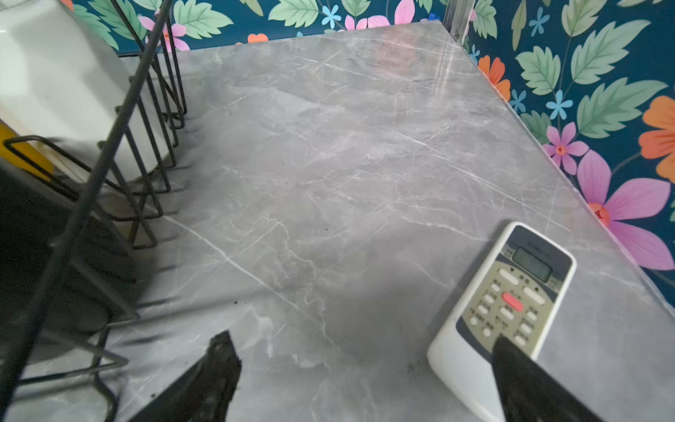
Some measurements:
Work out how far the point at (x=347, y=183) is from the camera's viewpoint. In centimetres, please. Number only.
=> 25.1
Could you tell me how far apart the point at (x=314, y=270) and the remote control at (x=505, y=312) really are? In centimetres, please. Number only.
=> 14.1
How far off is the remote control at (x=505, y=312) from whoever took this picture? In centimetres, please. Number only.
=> 16.6
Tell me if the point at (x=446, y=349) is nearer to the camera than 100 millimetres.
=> No
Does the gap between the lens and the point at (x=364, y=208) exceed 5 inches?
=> Yes
